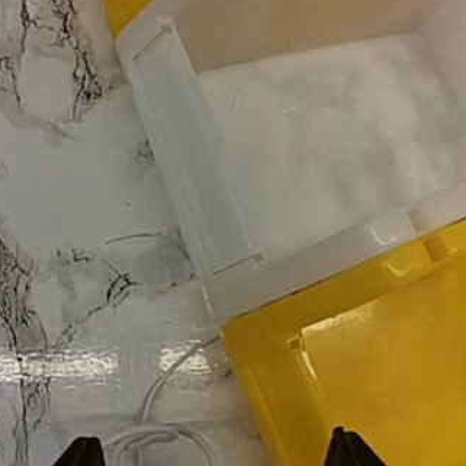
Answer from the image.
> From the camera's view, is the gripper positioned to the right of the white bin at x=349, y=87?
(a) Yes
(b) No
b
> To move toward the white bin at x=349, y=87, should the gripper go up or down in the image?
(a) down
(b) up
b
